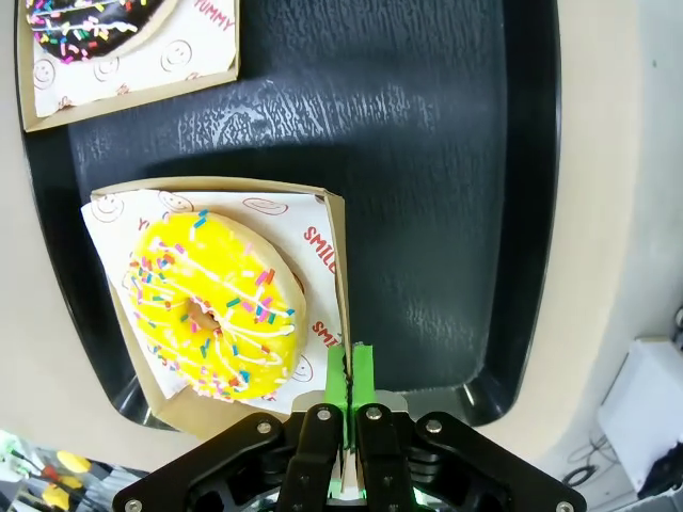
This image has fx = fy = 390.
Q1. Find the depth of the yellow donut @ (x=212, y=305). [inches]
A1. Maybe 6.1 in.

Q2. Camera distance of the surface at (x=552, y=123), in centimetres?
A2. Somewhere near 15.8 cm.

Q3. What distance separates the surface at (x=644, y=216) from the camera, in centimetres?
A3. 108.3 cm.

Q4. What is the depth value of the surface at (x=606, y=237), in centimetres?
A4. 21.1 cm from the camera.

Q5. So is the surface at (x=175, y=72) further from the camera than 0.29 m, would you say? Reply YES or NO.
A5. NO.

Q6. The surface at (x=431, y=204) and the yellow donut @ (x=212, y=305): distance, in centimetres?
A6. It comes to 12.2 cm.

